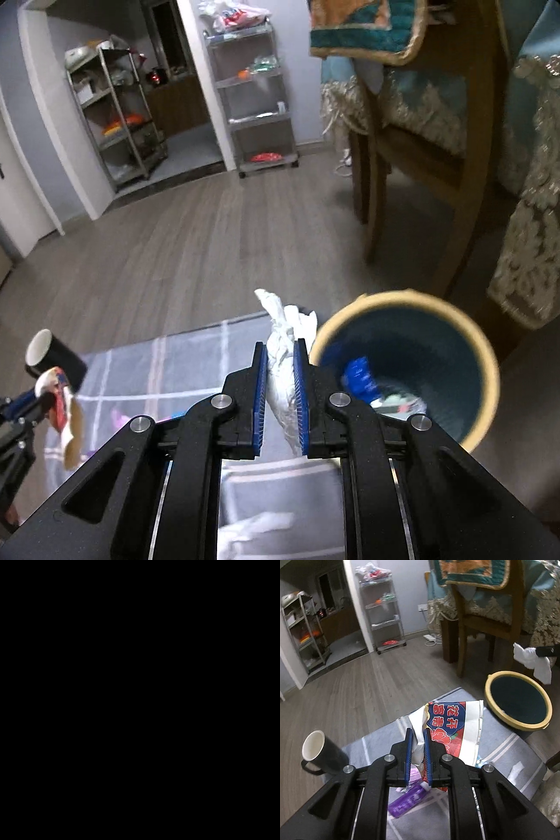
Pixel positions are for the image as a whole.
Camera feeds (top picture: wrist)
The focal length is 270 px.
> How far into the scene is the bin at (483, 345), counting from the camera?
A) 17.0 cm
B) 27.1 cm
B)
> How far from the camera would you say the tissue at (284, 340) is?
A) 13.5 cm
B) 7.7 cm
A)
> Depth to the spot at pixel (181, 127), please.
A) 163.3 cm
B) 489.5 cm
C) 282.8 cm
C)
